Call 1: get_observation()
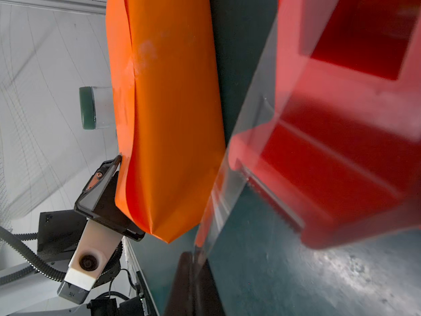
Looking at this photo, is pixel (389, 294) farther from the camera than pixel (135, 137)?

no

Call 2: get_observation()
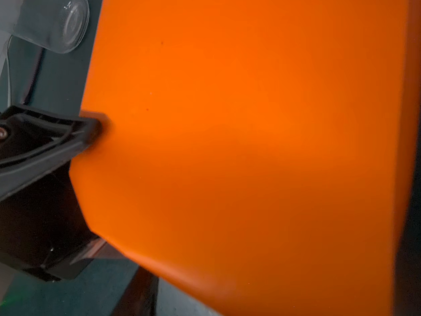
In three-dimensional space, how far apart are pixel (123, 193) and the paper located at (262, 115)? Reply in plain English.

My estimate is 2.5 inches.

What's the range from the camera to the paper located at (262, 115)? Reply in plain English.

The depth is 2.5 inches.

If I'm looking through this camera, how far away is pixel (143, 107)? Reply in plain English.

Estimated at 3.7 inches.

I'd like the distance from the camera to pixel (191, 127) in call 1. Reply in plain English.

It's roughly 7.2 inches from the lens.

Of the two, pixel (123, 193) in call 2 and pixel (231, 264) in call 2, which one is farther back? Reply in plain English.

pixel (123, 193) in call 2

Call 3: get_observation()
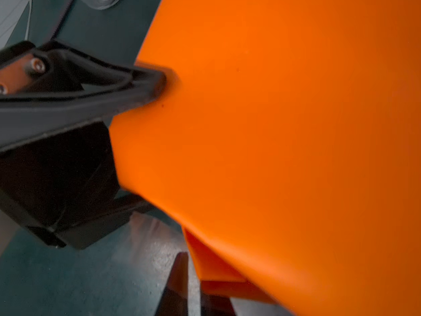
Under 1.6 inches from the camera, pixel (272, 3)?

no

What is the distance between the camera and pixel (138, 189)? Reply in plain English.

Roughly 3.5 inches.

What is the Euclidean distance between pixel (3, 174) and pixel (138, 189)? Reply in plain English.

roughly 2.7 inches

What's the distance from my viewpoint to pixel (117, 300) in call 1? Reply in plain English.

Looks like 22.3 inches.

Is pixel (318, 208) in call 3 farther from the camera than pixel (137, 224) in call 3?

no

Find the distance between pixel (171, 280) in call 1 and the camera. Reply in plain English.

About 15.2 inches.

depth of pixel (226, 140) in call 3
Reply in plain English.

Somewhere near 2.7 inches.

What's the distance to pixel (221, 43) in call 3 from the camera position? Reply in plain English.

Close to 3.1 inches.

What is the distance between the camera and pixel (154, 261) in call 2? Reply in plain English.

3.2 inches, roughly.

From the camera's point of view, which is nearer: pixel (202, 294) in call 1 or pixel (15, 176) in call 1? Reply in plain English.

Pixel (202, 294) in call 1 sits closer.

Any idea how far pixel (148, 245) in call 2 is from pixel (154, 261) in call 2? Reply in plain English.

About 0.2 inches.

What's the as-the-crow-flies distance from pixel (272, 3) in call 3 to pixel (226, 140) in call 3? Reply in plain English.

Straight line: 1.7 inches.

